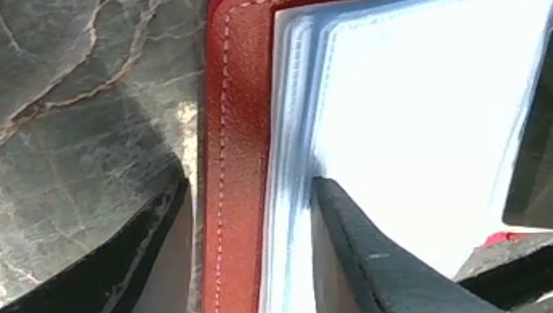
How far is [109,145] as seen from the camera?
0.440ft

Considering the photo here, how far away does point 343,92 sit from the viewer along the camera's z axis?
0.464ft

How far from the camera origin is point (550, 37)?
15.7cm

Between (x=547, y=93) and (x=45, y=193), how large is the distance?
117 millimetres

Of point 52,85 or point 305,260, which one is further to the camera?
point 305,260

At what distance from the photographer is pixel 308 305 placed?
0.189 m

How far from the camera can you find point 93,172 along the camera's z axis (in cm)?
13.7

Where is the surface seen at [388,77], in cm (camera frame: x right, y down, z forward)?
(2.3, -1.6, 14.4)

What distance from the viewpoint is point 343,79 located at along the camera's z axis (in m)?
0.139

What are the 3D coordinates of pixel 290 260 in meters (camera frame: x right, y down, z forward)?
(0.003, 0.025, 0.174)

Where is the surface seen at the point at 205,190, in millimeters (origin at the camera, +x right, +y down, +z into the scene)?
(-16, 7, 152)

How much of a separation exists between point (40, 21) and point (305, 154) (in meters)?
0.063

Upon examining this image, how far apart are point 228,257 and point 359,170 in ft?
0.125

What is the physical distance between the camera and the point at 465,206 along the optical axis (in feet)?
0.609

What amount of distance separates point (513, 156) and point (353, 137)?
0.053m

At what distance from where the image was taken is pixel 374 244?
108mm

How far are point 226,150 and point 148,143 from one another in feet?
0.055

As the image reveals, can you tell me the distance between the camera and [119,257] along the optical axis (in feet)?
0.332

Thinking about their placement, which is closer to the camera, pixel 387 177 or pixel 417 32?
pixel 417 32

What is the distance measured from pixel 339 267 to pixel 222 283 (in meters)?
0.081
